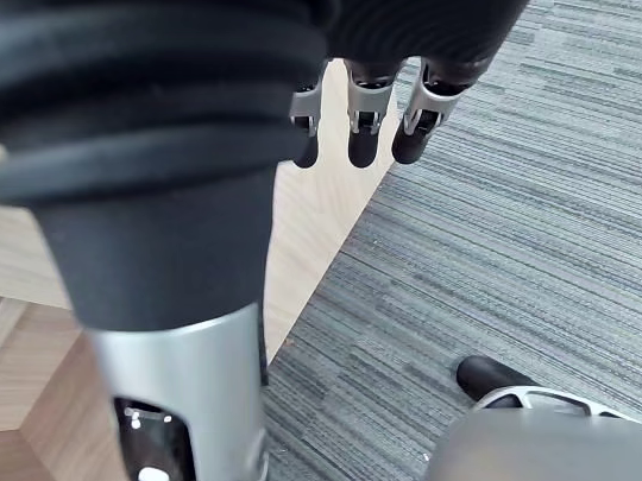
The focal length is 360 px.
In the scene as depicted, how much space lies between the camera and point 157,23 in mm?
40

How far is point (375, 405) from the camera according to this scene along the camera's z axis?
0.571 m

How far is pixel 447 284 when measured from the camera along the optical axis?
1.987 ft

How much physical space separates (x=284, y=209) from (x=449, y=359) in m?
0.354

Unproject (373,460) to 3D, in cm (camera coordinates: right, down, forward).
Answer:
(8.1, 34.0, 54.5)

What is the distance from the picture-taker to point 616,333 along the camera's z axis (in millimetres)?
520

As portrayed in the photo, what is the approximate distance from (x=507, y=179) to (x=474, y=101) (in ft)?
0.587

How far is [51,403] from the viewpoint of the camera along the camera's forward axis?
24.79 inches

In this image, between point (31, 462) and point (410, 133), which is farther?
point (31, 462)

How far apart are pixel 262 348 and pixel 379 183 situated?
2.163ft

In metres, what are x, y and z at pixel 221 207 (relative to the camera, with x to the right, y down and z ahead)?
(-0.015, -0.005, 0.053)

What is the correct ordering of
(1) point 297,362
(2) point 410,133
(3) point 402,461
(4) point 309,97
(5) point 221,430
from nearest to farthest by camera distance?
(5) point 221,430, (4) point 309,97, (2) point 410,133, (3) point 402,461, (1) point 297,362

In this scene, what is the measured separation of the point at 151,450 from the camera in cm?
5.9

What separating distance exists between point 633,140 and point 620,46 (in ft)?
0.635

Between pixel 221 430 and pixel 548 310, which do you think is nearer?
pixel 221 430

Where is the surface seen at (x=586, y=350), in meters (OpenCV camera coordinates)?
(0.383, 0.160, 0.523)

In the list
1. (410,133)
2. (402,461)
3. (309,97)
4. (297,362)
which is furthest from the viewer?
(297,362)

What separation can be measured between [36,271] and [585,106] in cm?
81.1

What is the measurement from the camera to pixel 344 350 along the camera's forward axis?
2.014ft

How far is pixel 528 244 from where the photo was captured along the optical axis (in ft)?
1.946

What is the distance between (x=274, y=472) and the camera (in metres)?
0.579

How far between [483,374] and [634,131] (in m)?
0.476
